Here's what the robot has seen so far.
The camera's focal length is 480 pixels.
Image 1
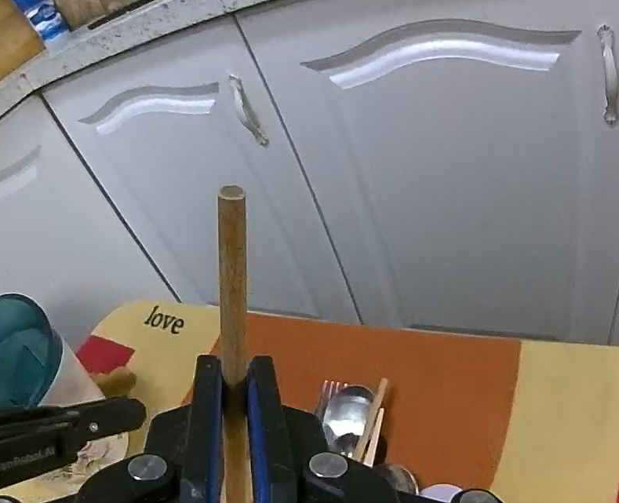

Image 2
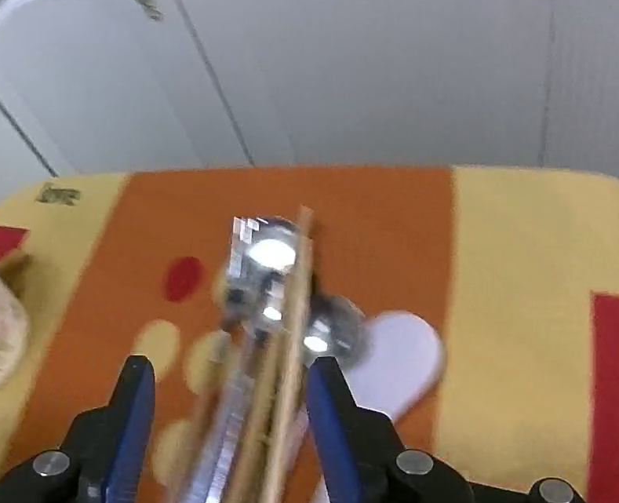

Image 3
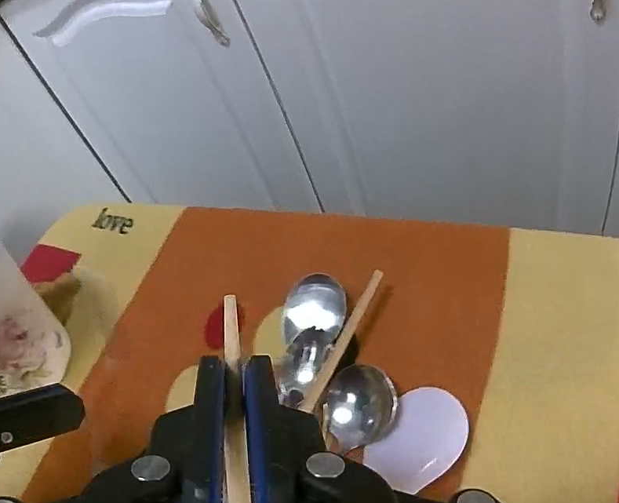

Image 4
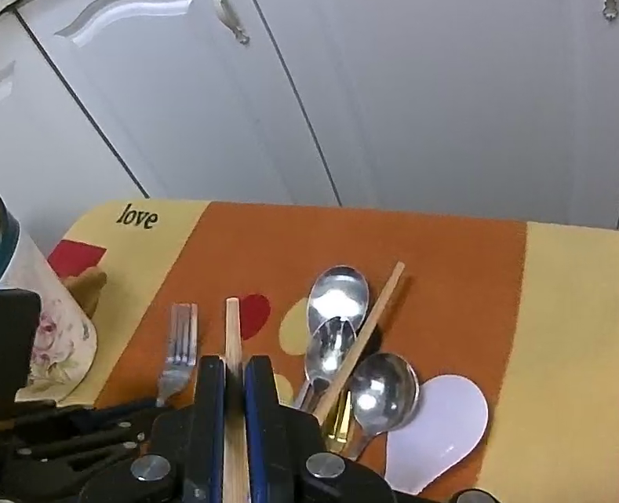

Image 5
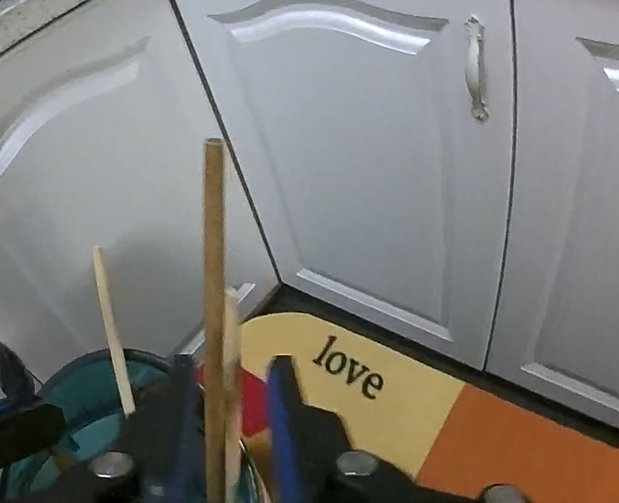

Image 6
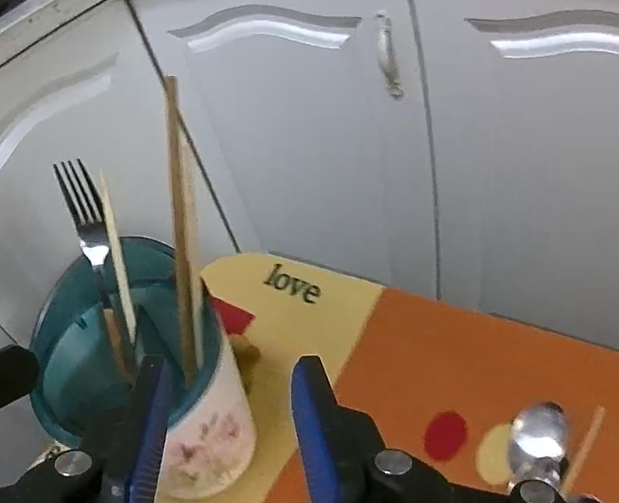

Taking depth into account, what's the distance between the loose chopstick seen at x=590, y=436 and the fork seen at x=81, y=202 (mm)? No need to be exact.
345 mm
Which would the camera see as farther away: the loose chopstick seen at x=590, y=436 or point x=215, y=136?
point x=215, y=136
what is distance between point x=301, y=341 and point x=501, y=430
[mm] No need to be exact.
170 mm
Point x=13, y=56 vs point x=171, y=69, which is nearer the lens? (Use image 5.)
point x=13, y=56
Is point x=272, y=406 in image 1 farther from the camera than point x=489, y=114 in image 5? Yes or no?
no
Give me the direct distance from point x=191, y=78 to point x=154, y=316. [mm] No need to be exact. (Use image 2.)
454 mm
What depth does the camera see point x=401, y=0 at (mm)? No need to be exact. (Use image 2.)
487 mm
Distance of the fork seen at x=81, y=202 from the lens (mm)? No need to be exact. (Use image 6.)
261 mm
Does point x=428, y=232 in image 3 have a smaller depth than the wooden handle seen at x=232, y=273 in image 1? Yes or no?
no
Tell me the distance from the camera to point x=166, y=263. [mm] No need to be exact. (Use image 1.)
1011 mm
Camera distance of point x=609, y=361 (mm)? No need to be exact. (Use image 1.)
292 mm
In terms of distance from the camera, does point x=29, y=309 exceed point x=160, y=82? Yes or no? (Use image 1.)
no
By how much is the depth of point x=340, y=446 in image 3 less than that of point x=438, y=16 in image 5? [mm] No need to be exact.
179 mm
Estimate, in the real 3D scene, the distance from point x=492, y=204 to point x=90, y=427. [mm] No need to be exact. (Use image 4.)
598 mm
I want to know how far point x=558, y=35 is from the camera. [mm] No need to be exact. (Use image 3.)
424 mm
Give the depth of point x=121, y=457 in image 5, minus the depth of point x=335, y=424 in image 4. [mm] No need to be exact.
-178 mm
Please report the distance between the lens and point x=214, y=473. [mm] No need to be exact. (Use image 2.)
228 mm
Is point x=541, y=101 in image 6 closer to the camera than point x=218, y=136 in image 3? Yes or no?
yes
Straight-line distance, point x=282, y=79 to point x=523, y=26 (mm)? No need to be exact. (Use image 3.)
317 mm
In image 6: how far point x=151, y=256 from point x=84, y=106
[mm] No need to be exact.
503 mm
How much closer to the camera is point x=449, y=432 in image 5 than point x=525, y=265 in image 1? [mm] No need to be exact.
356 mm
